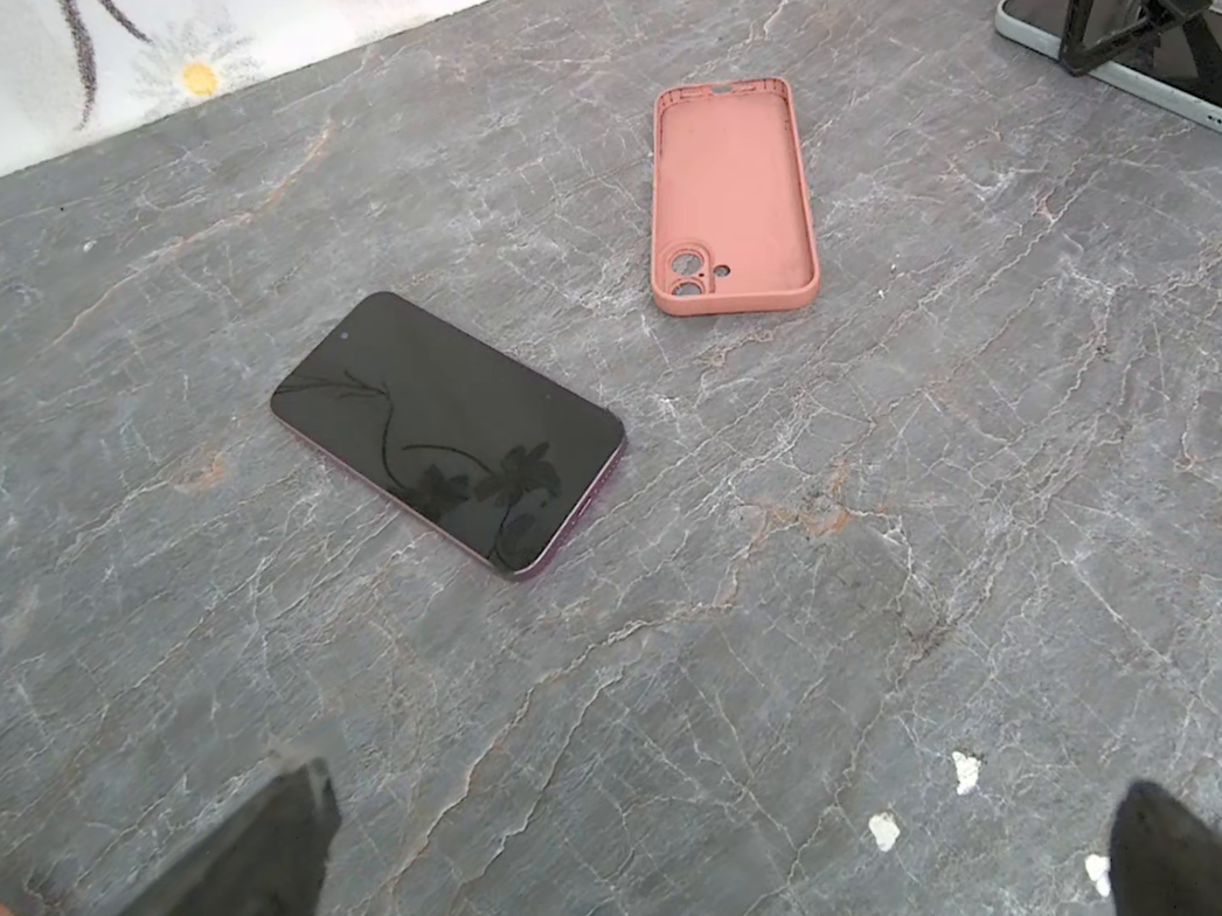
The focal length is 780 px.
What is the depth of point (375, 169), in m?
0.429
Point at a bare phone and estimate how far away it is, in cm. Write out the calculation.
Pixel: (449, 430)
Opposite edges: (396, 499), (497, 350)
Size in the image = sqrt((497 - 396)^2 + (499 - 350)^2) = 180 px
Actual size ≈ 6.9 cm
Depth = focal length * actual size / size in the image = 780 * 6.9 / 180 = 29.9 cm
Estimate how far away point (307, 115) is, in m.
0.466
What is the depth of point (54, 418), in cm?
35.1
